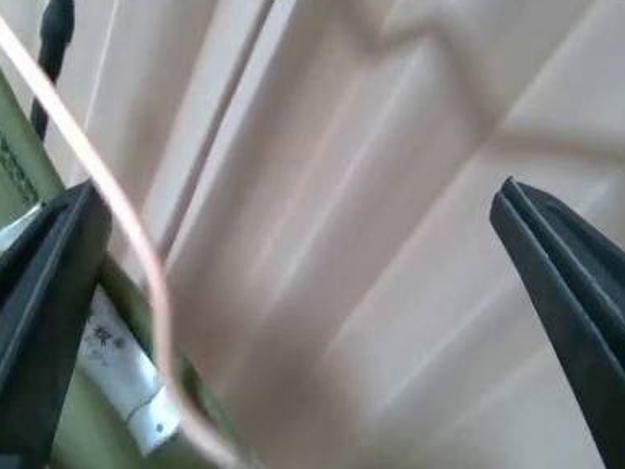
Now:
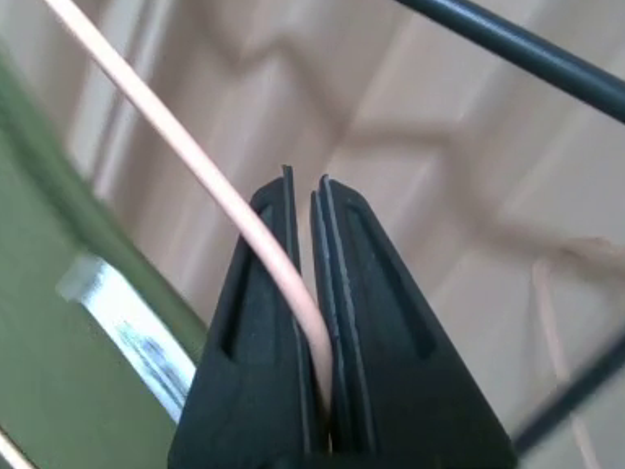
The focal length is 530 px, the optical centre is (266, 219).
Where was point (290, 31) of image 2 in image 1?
[447, 11]
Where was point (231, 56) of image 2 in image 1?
[368, 35]
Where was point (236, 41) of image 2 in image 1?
[376, 18]
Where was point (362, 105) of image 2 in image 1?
[516, 105]
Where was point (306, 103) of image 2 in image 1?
[452, 96]
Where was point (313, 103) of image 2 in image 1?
[460, 96]
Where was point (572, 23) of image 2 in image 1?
out of view
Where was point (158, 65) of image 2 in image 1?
[285, 40]
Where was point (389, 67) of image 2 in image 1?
[565, 62]
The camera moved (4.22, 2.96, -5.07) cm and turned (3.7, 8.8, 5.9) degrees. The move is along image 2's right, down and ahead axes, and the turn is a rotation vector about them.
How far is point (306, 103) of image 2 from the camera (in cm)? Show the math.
Match in image 1: (452, 96)
Lens distortion: small
Without the rotation = (452, 96) rotated by (-3.7, -8.8, -5.9) degrees = (352, 122)
Parallax in x = 352 - 306 = 46 px
Pixels from centre = 352 - 266 = 86 px
Depth = (focal length × move right - pixels from centre × move ahead) / parallax = (530 × 4.22 - 86 × (-5.07)) / 46 = (2236.6 - (-436.02)) / 46 = 2672.62 / 46 = 58.1 cm
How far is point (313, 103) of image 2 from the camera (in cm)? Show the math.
Match in image 1: (460, 96)
Lens distortion: small
Without the rotation = (460, 96) rotated by (-3.7, -8.8, -5.9) degrees = (359, 122)
Parallax in x = 359 - 313 = 46 px
Pixels from centre = 359 - 266 = 93 px
Depth = (focal length × move right - pixels from centre × move ahead) / parallax = (530 × 4.22 - 93 × (-5.07)) / 46 = (2236.6 - (-471.51)) / 46 = 2708.11 / 46 = 58.9 cm
